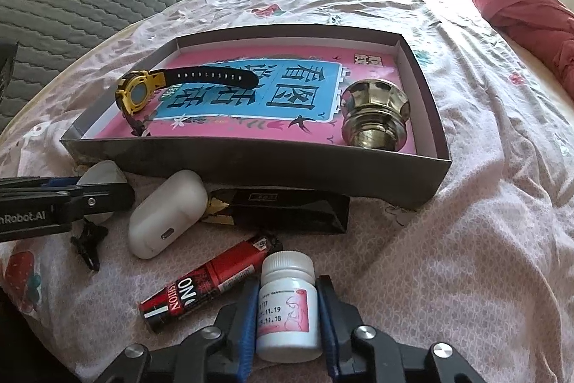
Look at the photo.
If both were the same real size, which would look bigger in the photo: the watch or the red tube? the red tube
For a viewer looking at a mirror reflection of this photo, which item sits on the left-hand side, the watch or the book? the book
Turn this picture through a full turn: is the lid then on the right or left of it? left
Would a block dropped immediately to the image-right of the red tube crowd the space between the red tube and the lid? no
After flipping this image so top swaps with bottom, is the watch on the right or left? left
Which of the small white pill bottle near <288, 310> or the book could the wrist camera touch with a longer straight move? the book
